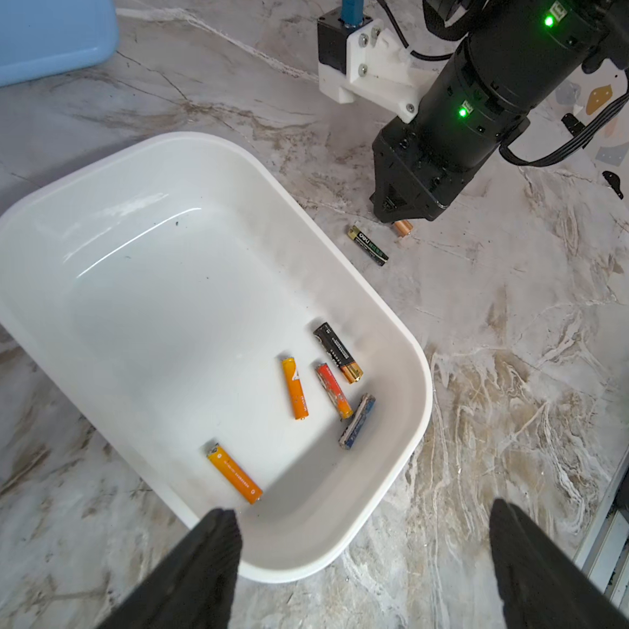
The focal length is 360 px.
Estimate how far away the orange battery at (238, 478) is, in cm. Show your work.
Physical span ≈ 4.4 cm
Edges: (210, 448), (258, 499)
Span in the image = √((258 - 210)² + (499 - 448)²) = 70 px
Distance = focal length · physical span / span in the image = 360 · 4.4 / 70 = 22.6 cm
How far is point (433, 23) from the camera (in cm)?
19.4
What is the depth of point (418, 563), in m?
0.276
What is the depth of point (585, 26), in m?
0.165
